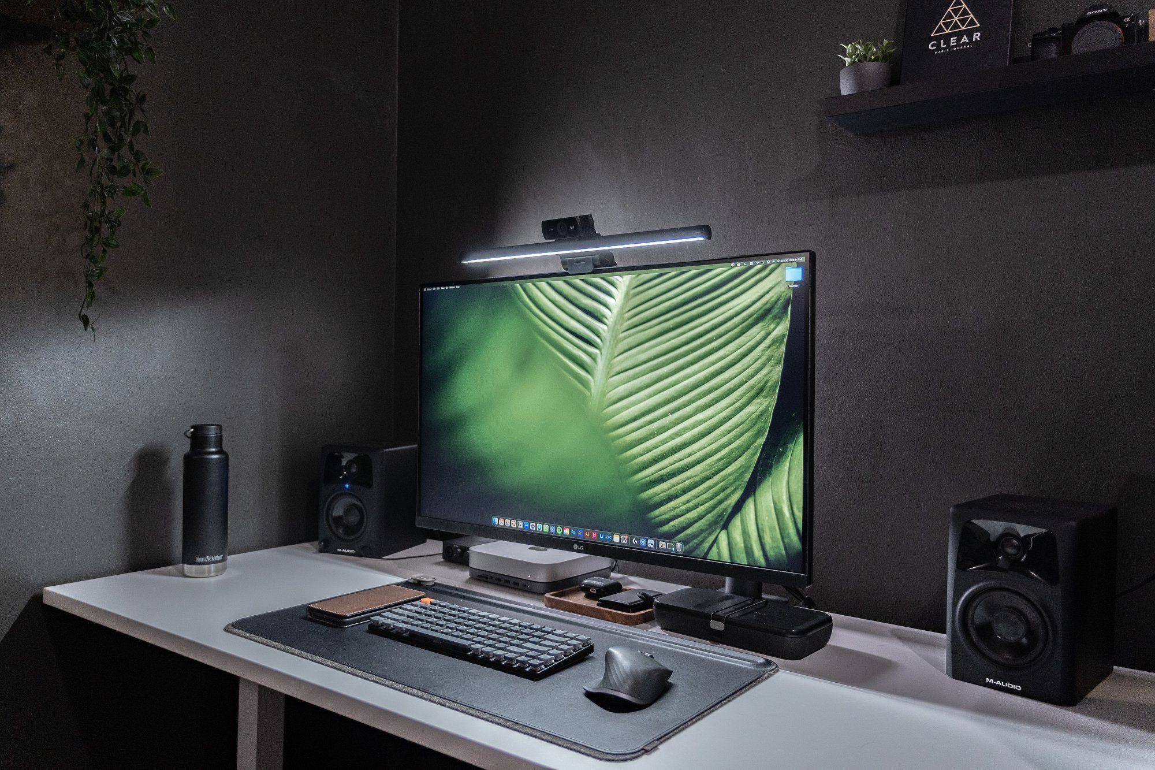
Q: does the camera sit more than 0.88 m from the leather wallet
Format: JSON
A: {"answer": true}
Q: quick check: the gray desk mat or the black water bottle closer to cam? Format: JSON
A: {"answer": "gray desk mat"}
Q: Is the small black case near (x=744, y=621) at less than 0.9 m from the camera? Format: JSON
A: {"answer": false}
